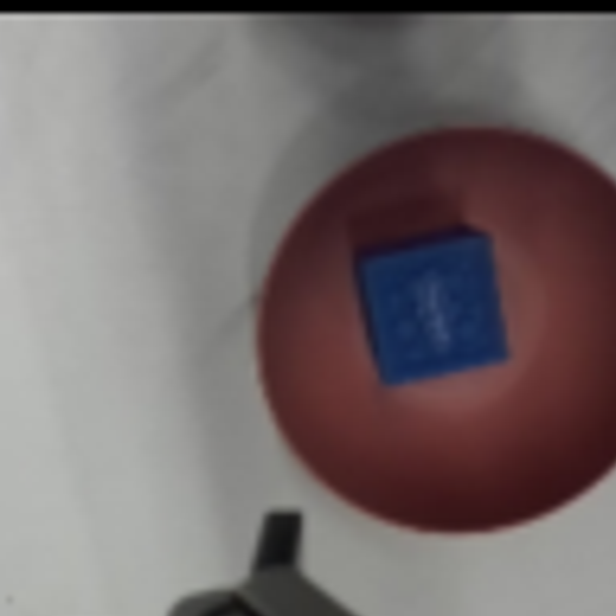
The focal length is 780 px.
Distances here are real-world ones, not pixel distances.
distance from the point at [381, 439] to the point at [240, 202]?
131 mm
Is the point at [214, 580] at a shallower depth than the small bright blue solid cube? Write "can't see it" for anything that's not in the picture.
no
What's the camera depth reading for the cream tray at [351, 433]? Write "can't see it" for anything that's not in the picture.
can't see it
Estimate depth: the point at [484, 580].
401 mm
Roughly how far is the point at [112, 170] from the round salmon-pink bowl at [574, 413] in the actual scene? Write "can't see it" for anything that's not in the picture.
244 mm
